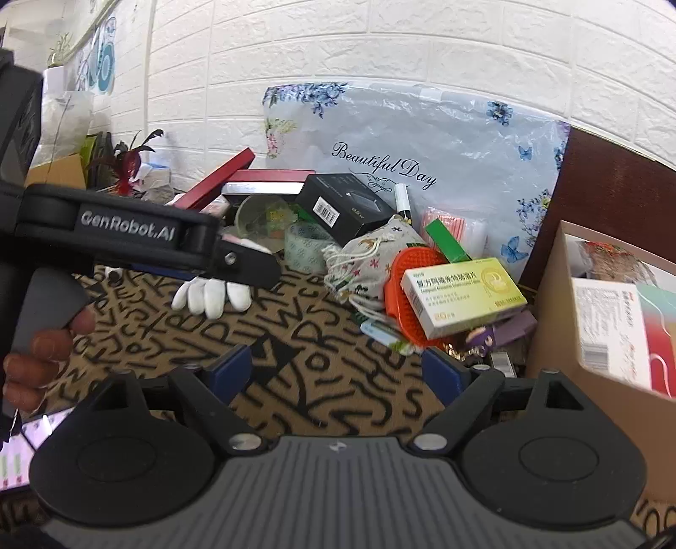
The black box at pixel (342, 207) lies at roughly 13.7 inches from the camera.
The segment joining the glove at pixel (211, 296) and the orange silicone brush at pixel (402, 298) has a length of 7.9 inches.
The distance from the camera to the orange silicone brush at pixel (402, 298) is 11.4 inches.
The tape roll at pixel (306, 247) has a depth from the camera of 15.3 inches.
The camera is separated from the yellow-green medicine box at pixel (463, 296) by 10.5 inches.
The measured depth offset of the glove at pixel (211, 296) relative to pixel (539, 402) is 10.0 inches.
